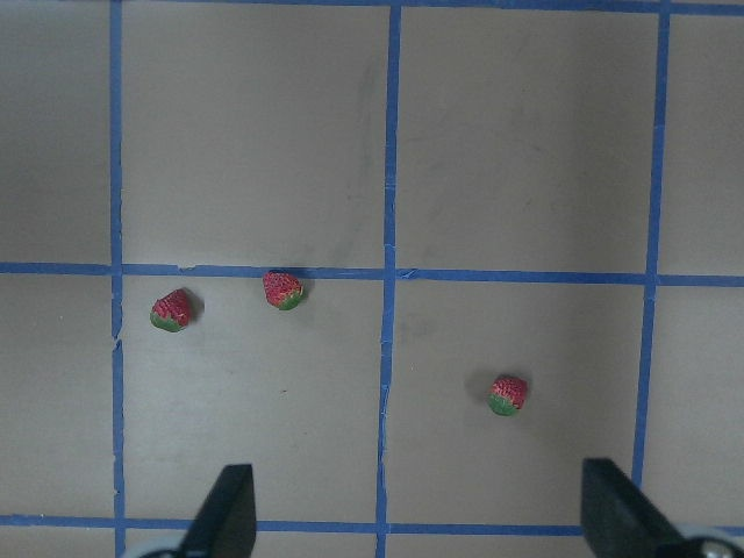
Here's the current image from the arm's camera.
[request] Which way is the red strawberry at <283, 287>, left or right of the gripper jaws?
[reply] Left
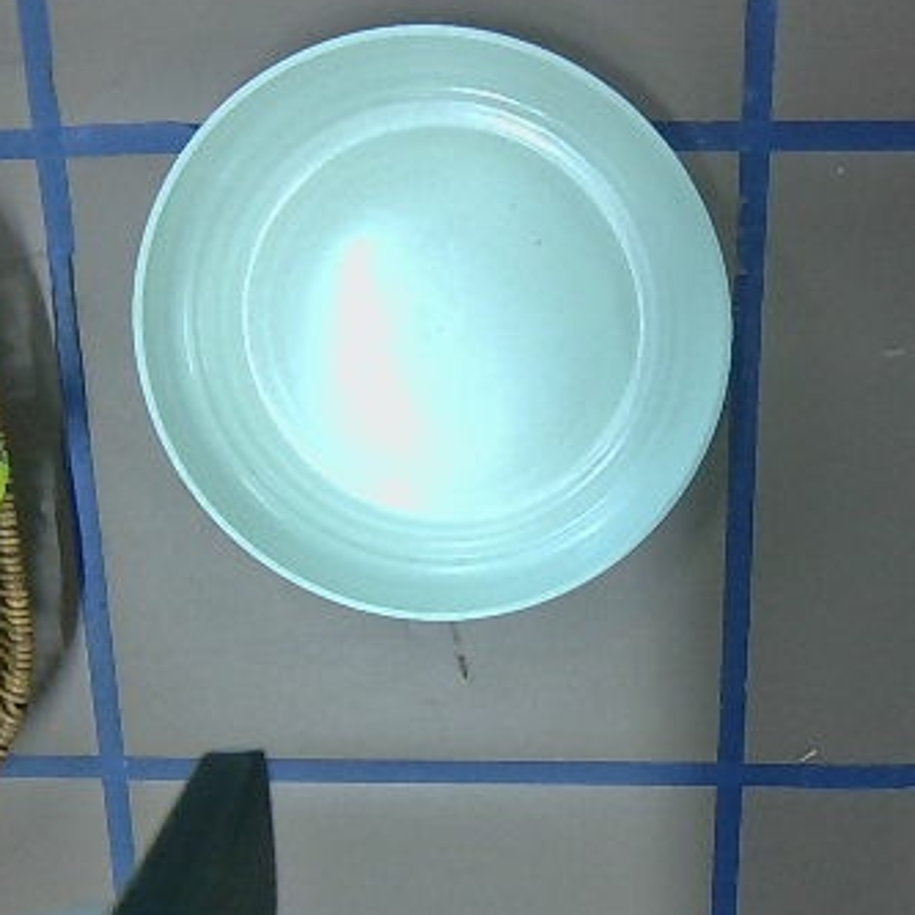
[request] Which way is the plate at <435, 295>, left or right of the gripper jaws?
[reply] Left
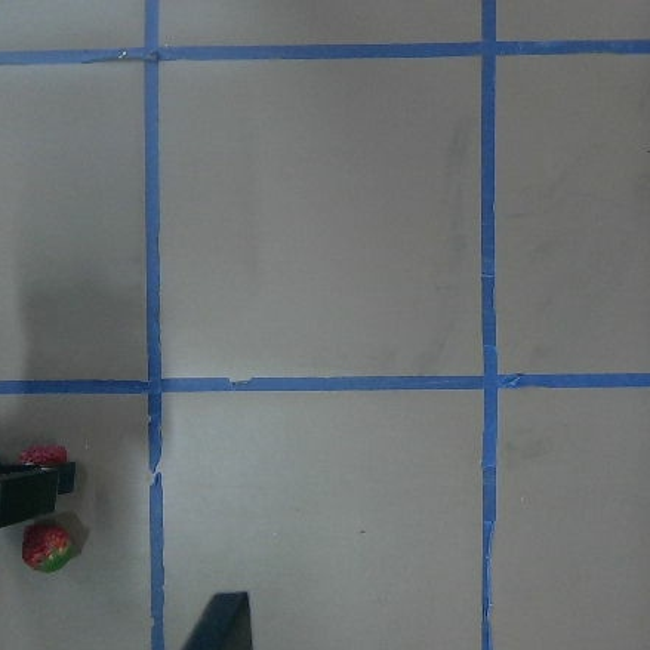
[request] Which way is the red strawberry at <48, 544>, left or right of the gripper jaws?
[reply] Left
